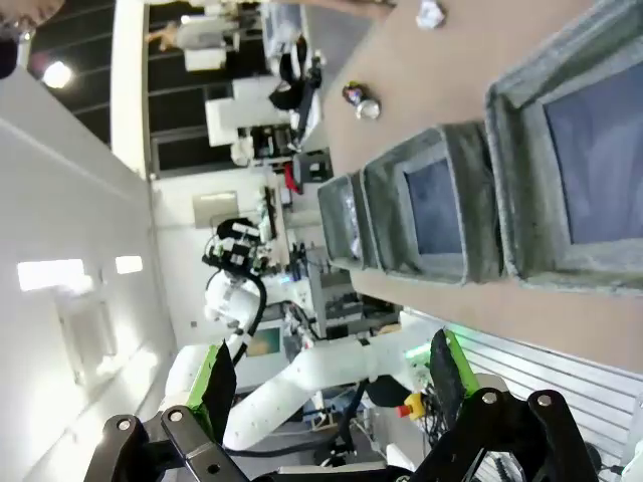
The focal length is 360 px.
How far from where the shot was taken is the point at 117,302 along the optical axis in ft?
10.525

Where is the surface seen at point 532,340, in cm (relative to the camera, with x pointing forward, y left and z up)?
(42.5, -28.6, -12.2)

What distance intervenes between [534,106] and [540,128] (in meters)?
0.025

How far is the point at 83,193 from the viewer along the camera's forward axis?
2817mm

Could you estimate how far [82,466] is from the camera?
1734 mm

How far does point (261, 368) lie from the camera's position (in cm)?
464.3

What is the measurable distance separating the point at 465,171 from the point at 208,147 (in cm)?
536.0

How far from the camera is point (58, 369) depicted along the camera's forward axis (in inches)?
74.12

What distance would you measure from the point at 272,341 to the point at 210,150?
3382 millimetres

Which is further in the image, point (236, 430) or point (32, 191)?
point (32, 191)

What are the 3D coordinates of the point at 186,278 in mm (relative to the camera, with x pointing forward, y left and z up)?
(5365, 2029, -443)

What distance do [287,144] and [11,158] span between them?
363.1cm

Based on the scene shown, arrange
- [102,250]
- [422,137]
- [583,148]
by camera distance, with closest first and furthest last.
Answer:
[583,148] → [422,137] → [102,250]

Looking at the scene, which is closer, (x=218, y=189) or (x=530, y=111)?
(x=530, y=111)

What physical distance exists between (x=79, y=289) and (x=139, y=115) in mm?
3153

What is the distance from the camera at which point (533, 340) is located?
0.422 metres

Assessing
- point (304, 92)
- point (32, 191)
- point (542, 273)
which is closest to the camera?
point (542, 273)

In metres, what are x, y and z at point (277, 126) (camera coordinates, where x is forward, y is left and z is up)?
(4.784, 0.563, 1.677)

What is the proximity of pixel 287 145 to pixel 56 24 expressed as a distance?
434.3 centimetres

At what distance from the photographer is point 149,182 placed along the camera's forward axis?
4.980 m

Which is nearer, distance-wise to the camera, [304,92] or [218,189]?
[304,92]

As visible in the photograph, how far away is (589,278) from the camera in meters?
0.277

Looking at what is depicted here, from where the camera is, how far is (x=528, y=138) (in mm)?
363
